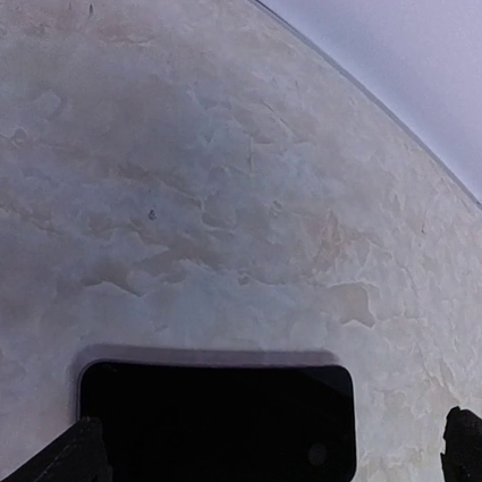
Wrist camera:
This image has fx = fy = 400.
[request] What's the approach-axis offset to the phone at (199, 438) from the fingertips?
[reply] 0.046 meters
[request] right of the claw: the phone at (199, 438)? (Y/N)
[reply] N
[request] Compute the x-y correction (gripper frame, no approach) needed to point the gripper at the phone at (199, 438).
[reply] left 0.033 meters / down 0.062 meters
